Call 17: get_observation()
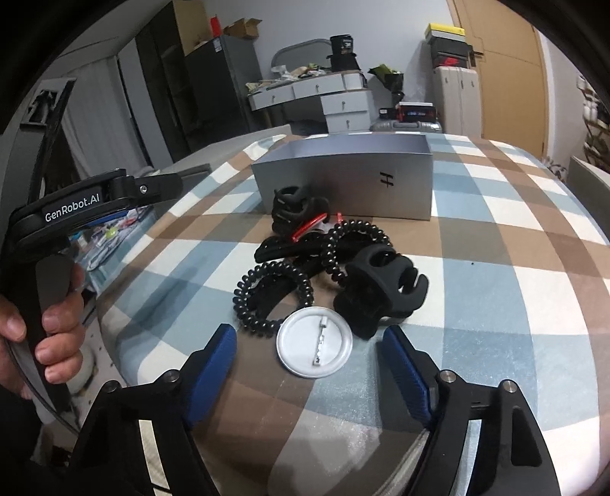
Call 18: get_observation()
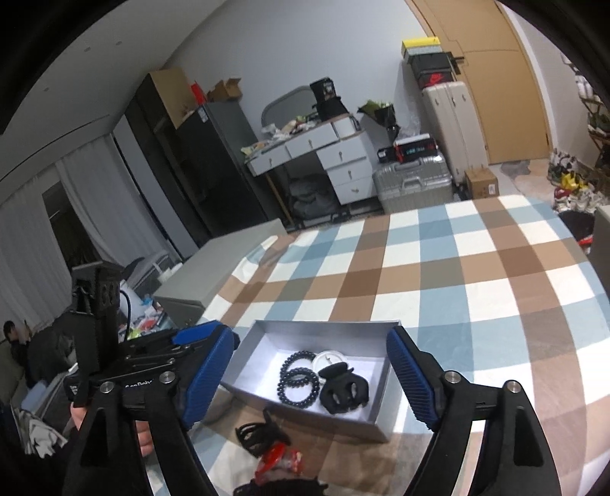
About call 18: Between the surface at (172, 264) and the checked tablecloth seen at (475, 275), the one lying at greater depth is the surface at (172, 264).
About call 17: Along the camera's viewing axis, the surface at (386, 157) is 17.5 centimeters out.
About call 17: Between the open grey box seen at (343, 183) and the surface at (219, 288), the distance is 14.4 centimeters.
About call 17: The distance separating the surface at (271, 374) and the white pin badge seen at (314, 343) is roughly 3.0 centimeters.
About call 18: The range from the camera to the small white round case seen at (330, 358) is 25.5 centimeters.
